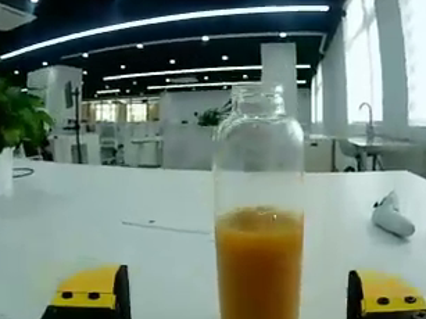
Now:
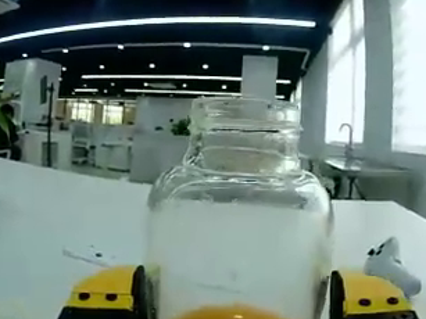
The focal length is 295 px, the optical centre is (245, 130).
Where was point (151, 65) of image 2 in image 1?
[172, 61]
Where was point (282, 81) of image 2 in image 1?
[302, 66]
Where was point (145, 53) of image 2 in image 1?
[164, 50]
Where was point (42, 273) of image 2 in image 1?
[108, 237]
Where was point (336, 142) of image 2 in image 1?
[358, 121]
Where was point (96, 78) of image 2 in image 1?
[117, 78]
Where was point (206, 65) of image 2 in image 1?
[225, 57]
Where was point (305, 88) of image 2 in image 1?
[325, 71]
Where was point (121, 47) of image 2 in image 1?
[140, 46]
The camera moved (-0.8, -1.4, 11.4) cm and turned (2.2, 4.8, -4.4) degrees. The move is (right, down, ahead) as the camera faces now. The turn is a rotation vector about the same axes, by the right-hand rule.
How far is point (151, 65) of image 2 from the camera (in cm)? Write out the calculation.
In image 1: (172, 61)
Lens distortion: too large to triangulate
Estimated depth ≈ 480.5 cm
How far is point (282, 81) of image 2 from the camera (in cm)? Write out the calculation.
In image 1: (302, 66)
Lens distortion: small
With the camera's turn undone = (302, 66) rotated by (-2.2, -4.8, 4.4) degrees = (281, 82)
Parallax in x = 281 - 282 = -1 px, too small to triangulate
Estimated depth ≈ 502.6 cm
